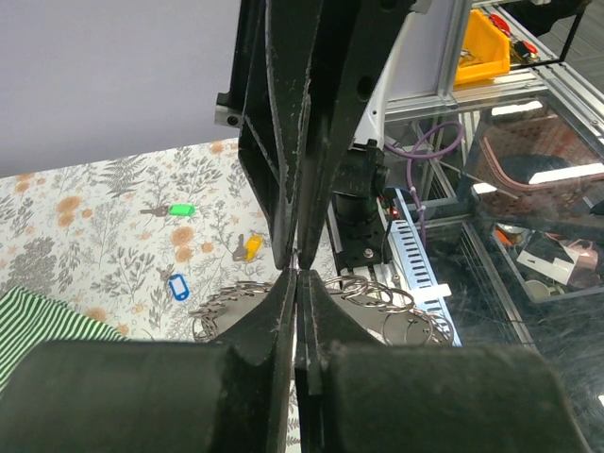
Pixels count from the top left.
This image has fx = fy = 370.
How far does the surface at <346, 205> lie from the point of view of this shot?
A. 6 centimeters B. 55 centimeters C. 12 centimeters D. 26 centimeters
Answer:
B
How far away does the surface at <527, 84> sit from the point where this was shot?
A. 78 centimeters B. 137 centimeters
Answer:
A
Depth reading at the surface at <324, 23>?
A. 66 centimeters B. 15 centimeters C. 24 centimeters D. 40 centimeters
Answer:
B
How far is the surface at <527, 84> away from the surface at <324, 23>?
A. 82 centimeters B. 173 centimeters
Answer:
A
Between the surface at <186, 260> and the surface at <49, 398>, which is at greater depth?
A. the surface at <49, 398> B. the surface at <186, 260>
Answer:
B
